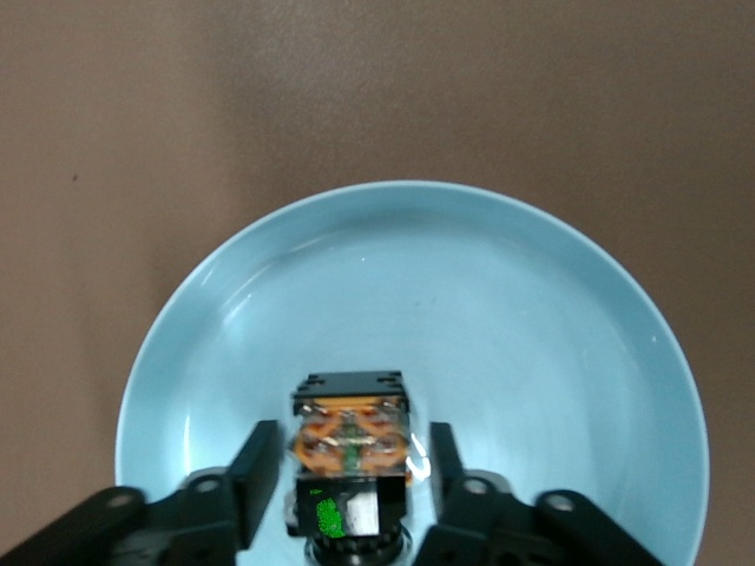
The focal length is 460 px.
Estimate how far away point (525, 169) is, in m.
0.156
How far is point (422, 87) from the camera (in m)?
0.156
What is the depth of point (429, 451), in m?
0.153
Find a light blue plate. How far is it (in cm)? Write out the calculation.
Location: (523, 339)
Edge pixels: (154, 322), (695, 391)
Apparent size = √((695 - 154)² + (391 - 322)²) = 545 px
Real size ≈ 16.9 cm
Distance from the camera = focal length · real size / apparent size = 460 · 16.9 / 545 = 14.3 cm
